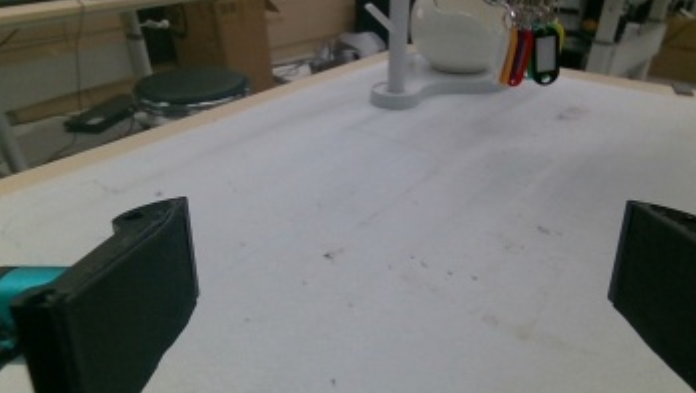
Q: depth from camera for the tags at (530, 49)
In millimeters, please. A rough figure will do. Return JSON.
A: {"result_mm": 346}
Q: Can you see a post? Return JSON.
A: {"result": true}
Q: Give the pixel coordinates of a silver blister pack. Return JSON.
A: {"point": null}
